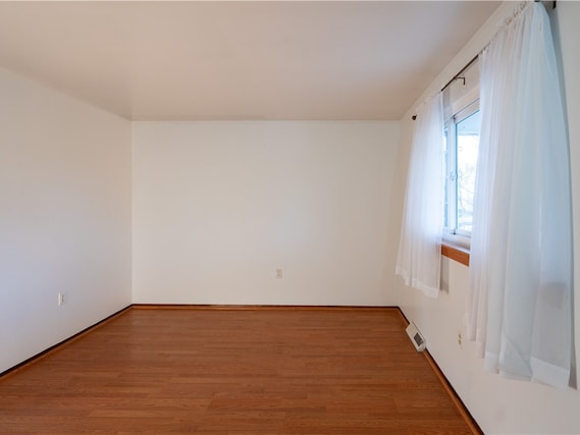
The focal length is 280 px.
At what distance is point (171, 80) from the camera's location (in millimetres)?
2201

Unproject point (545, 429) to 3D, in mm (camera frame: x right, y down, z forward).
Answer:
(1011, 840, 1116)

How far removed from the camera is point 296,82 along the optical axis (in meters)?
2.22

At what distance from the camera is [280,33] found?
61.8 inches

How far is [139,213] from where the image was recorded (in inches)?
133

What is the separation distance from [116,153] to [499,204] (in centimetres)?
348

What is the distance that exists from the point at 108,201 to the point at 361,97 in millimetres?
2819

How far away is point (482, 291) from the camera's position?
4.20ft

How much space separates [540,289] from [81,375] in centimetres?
282

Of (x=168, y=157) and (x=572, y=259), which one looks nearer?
(x=572, y=259)

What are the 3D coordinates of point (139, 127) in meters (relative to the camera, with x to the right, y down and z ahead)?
(-1.84, -1.09, 3.33)

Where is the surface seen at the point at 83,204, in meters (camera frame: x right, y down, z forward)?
(-2.02, -0.13, 2.65)

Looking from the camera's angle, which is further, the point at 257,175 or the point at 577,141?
the point at 257,175

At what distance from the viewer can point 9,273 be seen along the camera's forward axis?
203cm

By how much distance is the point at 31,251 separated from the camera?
218 cm

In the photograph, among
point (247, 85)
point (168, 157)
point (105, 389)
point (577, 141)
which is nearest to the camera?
point (577, 141)

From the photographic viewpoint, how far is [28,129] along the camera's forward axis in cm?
214

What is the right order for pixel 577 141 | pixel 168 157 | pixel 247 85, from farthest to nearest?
pixel 168 157 > pixel 247 85 > pixel 577 141

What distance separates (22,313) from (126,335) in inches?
33.0

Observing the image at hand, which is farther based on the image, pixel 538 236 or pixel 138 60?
pixel 138 60

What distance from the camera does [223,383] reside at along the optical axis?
76.6 inches

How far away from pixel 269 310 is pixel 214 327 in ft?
2.33

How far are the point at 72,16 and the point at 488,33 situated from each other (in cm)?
221
